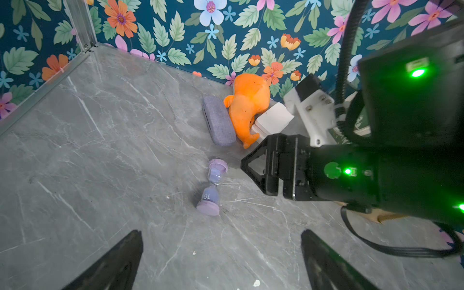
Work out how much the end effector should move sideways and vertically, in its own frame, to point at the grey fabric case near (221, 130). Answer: 0.7 centimeters left, 6.1 centimeters down
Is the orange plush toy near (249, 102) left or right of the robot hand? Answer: right
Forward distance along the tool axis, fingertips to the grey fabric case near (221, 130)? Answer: 30.9 centimeters
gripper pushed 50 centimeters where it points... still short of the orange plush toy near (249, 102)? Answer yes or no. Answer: no
